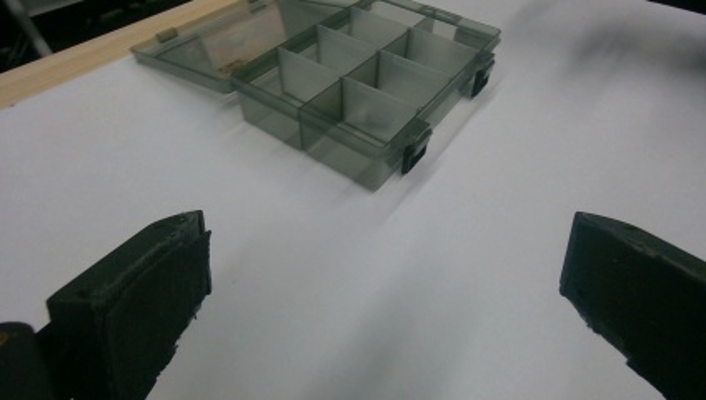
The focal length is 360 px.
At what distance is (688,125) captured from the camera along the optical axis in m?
0.314

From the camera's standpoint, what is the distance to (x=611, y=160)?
0.281 meters

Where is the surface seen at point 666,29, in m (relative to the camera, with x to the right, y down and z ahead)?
(0.370, -0.202, 0.424)

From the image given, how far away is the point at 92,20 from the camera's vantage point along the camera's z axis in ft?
5.390

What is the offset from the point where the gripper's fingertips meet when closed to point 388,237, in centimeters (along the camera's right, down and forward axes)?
(1.3, 1.6, 11.4)

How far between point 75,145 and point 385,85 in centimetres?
24.1

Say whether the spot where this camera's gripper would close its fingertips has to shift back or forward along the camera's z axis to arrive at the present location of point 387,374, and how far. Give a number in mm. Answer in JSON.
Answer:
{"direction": "forward", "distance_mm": 65}

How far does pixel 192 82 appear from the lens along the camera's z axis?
314 mm

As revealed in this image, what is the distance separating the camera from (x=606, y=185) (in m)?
0.264

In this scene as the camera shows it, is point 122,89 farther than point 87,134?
Yes

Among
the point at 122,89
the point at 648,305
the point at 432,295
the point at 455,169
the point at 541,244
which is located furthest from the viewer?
the point at 122,89

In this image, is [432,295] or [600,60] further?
[600,60]

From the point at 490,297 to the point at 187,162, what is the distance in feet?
0.722

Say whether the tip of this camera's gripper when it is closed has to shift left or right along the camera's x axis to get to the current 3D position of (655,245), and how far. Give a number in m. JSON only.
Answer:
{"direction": "right", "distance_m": 0.049}

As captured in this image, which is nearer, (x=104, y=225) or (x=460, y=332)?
(x=460, y=332)

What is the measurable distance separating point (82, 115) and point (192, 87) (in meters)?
0.086

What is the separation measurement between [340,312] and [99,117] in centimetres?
24.8

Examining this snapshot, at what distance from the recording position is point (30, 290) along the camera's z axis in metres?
0.196

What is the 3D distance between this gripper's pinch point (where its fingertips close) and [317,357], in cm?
10.3

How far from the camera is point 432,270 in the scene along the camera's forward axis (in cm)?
21.5

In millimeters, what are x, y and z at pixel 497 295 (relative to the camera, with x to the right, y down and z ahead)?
(83, 55, 207)

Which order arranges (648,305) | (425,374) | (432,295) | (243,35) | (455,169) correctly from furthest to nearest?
(243,35)
(455,169)
(432,295)
(425,374)
(648,305)

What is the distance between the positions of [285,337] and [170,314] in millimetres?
127

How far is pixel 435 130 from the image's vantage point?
0.293 m

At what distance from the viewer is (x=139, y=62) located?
330 millimetres

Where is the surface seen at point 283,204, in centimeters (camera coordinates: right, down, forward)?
(-4.6, 0.3, 24.0)

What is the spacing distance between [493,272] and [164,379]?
0.607ft
